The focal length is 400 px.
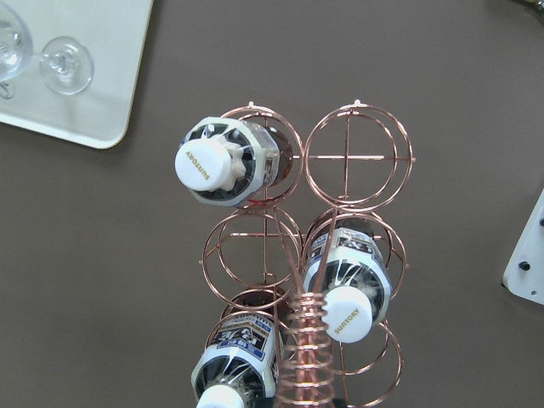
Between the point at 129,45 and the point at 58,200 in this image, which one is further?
the point at 58,200

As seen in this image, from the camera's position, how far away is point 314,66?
1.596 feet

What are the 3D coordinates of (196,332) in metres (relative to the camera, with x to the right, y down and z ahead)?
(-0.108, 0.181, 0.566)

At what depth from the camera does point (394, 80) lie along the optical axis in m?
0.480

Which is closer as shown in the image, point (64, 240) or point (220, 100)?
point (220, 100)

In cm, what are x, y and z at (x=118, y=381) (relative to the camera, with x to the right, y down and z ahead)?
(-23.1, 26.3, 59.3)

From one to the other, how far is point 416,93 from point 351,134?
0.091m

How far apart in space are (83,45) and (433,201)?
1.608ft

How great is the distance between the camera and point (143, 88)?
0.509 metres

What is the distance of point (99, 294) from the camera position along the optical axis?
570 mm

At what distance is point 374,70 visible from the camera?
481mm

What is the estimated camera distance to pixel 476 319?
52.4 cm

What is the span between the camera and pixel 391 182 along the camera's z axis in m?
0.502

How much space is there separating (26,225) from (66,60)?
0.237 m

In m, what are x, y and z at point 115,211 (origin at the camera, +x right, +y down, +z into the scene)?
(-0.216, 0.007, 0.545)

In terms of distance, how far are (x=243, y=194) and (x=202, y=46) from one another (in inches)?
12.08

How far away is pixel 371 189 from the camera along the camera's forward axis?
50.7 centimetres

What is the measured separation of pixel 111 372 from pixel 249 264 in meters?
0.274

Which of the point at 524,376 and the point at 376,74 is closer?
the point at 376,74

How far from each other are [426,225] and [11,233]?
0.575 meters

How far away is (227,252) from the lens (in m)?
0.543
